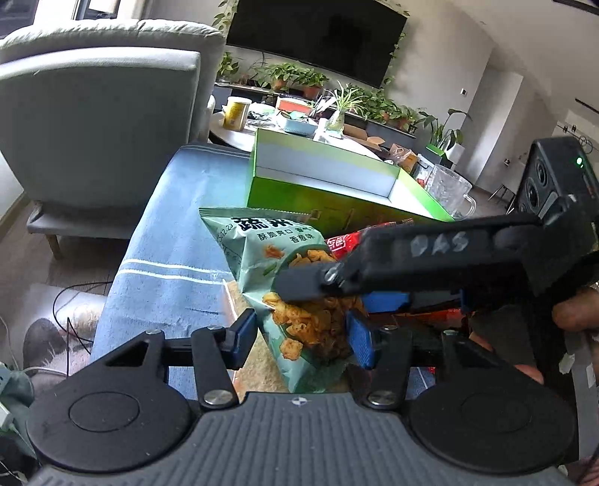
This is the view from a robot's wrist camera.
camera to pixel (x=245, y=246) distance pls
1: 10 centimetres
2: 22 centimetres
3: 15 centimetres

3: 15 centimetres

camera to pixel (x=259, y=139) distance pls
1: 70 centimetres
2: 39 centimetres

2: 39 centimetres

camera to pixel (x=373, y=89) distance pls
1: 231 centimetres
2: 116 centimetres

1: 231 centimetres

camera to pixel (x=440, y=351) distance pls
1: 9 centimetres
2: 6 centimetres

1: 9 centimetres

